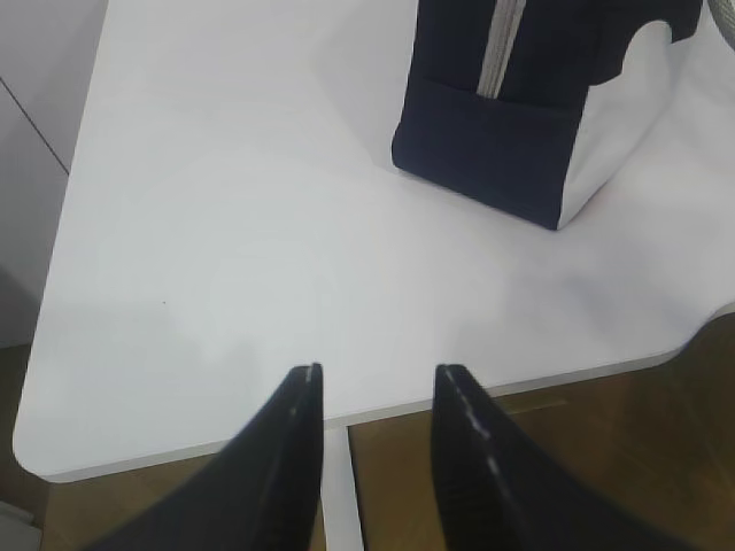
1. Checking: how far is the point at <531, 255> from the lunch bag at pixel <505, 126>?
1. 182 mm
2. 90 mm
2.
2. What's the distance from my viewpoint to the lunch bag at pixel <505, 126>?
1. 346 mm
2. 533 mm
1.
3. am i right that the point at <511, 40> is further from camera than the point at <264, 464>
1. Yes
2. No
1.
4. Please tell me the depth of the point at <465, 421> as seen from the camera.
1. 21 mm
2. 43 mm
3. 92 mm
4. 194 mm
3.
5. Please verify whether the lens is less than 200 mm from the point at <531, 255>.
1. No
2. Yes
1.
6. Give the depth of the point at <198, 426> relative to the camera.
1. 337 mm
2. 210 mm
1.
